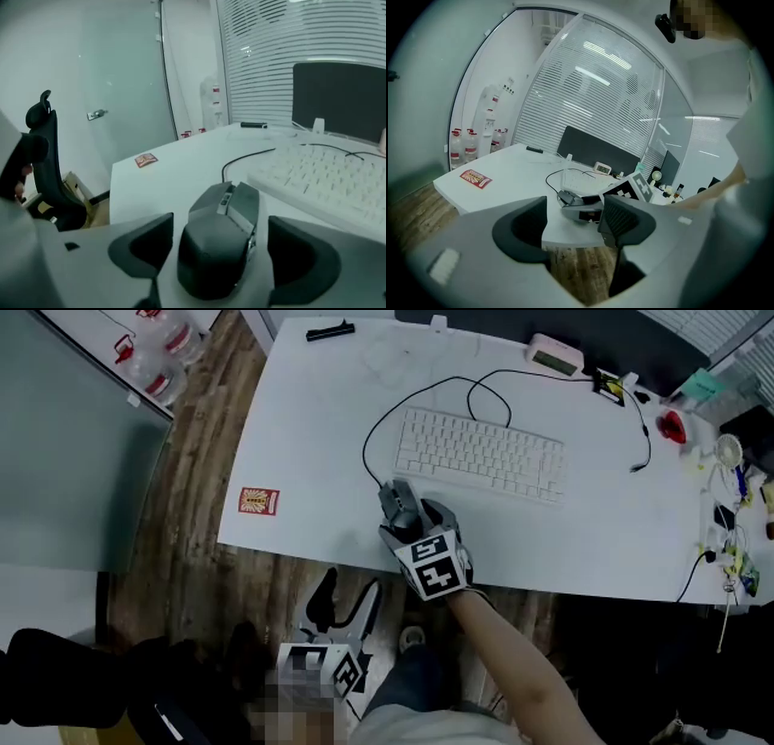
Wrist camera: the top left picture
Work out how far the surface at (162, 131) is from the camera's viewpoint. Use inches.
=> 56.6
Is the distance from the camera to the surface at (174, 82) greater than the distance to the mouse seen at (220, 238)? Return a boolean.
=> True
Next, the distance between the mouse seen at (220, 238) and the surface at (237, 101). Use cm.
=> 66.8
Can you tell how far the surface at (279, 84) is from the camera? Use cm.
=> 37.8
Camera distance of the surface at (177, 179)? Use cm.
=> 21.9
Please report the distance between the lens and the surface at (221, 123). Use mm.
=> 1830
